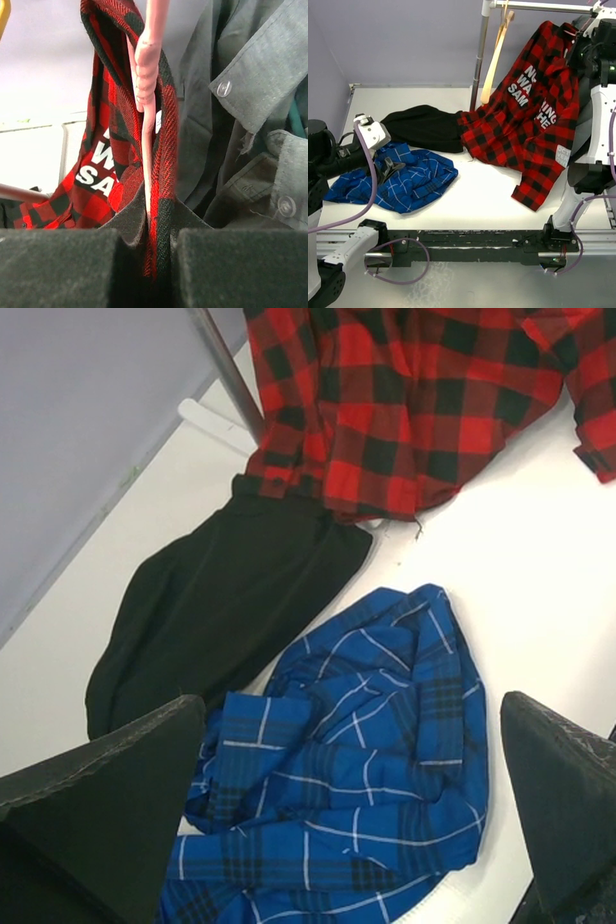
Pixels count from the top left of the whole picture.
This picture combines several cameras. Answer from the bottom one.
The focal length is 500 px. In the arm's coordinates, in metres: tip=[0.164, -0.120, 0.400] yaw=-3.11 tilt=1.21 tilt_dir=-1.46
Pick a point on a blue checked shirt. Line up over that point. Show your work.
Blue checked shirt: pixel (347, 796)
Spot straight below the gripper: (440, 775)
Error right in the image: about -0.094 m
Error up in the image: about -0.016 m
Image right, in the arm's axes = (cos(yaw), sin(yaw)) = (cos(-3.11), sin(-3.11)) = (-1.000, -0.032)
Image up, in the arm's axes = (-sin(yaw), cos(yaw)) = (0.032, -1.000)
Move = error right * image right + error up * image up = -0.094 * (-1.000, -0.032) + (-0.016) * (0.032, -1.000) = (0.093, 0.019) m
Target = tip + move = (0.164, -0.120) + (0.093, 0.019) = (0.257, -0.101) m
Distance to move = sqrt(0.093^2 + 0.019^2) = 0.095 m
Lined up to begin with (within 0.02 m)? 0.095 >= 0.02, so no
